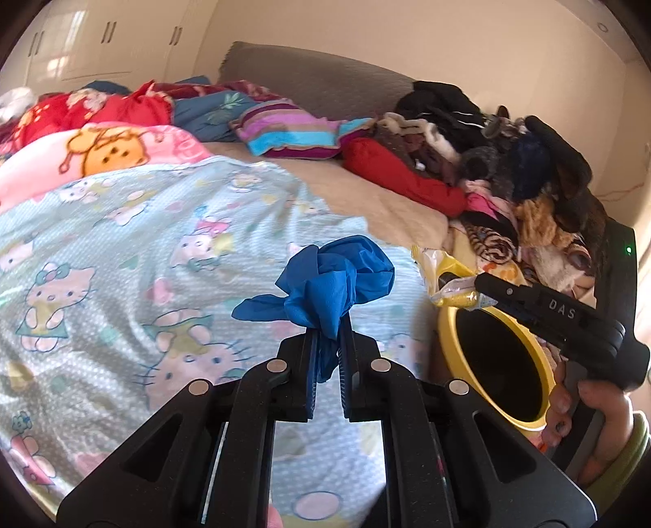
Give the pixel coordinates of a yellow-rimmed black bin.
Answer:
(494, 358)

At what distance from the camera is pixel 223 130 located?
742 mm

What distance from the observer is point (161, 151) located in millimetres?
414

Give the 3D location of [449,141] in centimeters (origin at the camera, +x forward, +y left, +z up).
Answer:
(87.8, -52.7, 51.8)

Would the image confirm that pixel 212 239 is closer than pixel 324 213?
Yes

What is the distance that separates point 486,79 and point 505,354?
5.753ft

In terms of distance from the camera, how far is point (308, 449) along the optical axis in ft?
0.49

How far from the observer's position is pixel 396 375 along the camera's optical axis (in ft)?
0.23

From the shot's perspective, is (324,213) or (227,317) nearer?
(227,317)

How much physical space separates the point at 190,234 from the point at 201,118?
62.1 centimetres

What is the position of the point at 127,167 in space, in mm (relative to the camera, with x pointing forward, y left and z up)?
(358, 397, 191)

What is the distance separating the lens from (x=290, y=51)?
4.605 feet

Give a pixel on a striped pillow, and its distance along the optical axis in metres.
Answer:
(284, 129), 0.682 metres

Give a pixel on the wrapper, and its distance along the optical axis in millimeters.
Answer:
(441, 269), 204 millimeters

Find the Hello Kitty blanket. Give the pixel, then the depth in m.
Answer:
[121,252], 0.228 m

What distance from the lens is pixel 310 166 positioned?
77.6cm

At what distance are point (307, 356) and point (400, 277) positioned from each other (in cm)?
31.8

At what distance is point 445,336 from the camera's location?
278 millimetres

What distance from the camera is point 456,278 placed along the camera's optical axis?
0.655 ft

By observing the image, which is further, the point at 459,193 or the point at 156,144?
the point at 459,193

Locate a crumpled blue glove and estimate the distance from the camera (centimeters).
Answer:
(335, 280), 9.9 centimeters

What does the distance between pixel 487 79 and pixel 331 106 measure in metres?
1.13
